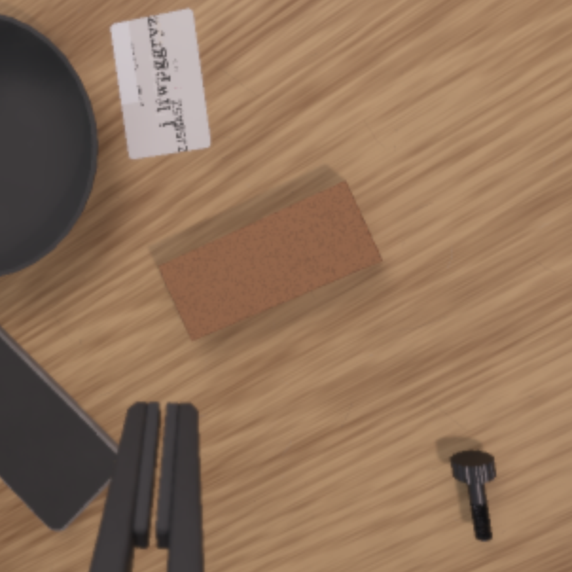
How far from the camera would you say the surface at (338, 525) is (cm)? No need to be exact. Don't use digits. Forty-four centimetres
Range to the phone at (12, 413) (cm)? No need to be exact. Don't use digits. Forty-four centimetres
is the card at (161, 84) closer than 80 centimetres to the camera Yes
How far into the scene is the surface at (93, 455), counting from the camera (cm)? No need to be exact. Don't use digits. Forty-four centimetres
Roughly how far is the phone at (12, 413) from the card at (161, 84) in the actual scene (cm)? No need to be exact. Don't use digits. Twenty-four centimetres
